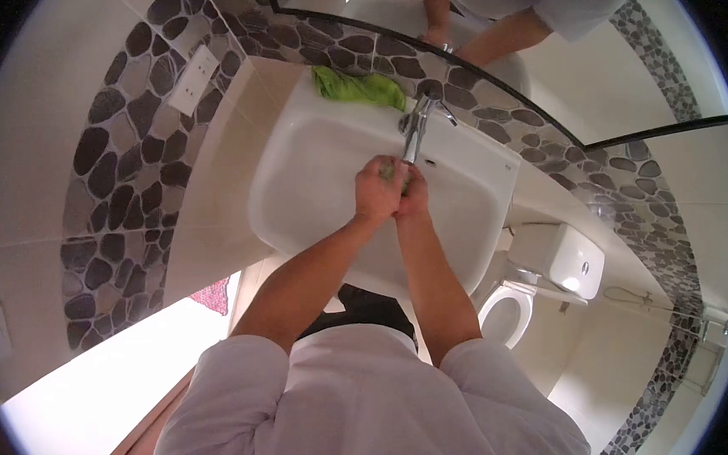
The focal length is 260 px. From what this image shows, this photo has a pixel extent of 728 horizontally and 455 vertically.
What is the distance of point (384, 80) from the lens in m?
0.398

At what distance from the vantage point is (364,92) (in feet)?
1.377

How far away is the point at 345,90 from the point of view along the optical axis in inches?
16.60

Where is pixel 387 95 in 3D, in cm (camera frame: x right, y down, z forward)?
(4.4, -23.7, 42.1)

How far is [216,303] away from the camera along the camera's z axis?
1.238 meters

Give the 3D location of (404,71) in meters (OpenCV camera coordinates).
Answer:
(0.068, -0.258, 0.369)

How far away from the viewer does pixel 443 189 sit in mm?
503

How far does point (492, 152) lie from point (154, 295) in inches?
30.55

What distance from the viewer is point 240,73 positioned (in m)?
0.452

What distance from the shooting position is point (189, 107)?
1.110 ft

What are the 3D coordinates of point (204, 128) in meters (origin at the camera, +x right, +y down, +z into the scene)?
(-0.322, -0.204, 0.421)

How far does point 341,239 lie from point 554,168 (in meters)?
0.476

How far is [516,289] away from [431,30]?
108.5 centimetres

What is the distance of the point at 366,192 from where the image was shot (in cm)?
41.4

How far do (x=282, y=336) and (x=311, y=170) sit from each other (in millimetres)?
294

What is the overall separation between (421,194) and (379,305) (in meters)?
0.536

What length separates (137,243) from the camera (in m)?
0.327

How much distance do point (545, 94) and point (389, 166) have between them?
1.864 metres
